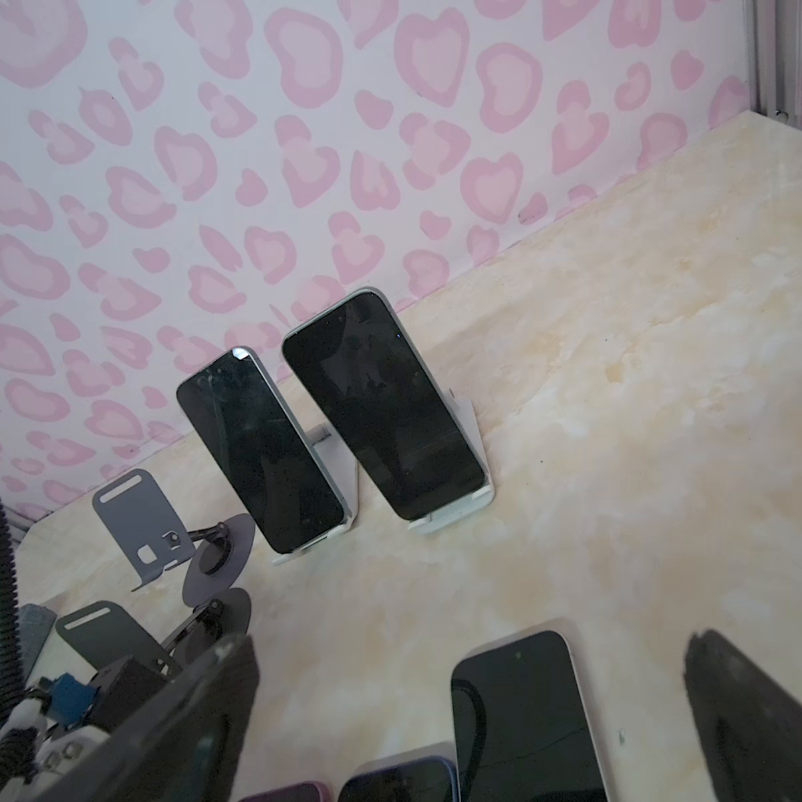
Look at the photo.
The dark phone @ (352, 357) is located 20.4 cm from the end effector's fingertips.
The end-effector-frame vertical offset from the gripper line to the blue phone @ (414, 775) comes out to 17.3 cm down.
To bring the tool in line with the blue phone @ (414, 775), nudge it left.
The arm's lateral step to align the jaws with the white stand @ (454, 510) is 1.0 cm left.
Looking through the camera, the blue phone @ (414, 775) is about 22.9 cm away.
